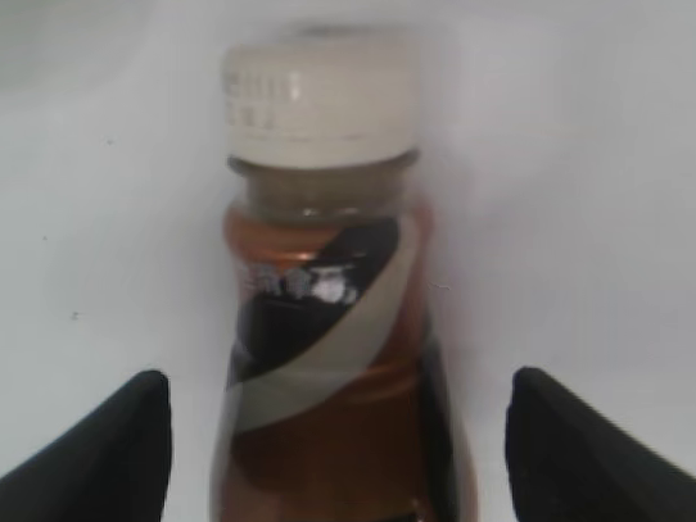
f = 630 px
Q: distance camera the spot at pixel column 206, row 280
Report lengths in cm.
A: Roughly 15.5 centimeters.
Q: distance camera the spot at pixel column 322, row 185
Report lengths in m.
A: About 0.096 meters from the camera.
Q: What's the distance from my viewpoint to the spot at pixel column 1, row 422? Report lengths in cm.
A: Estimated at 18.7 centimeters.
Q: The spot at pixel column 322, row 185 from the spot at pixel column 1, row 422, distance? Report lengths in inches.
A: Best guess: 5.8 inches.
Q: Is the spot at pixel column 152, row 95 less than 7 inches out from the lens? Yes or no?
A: yes
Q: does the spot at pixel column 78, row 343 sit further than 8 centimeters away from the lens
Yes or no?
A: yes
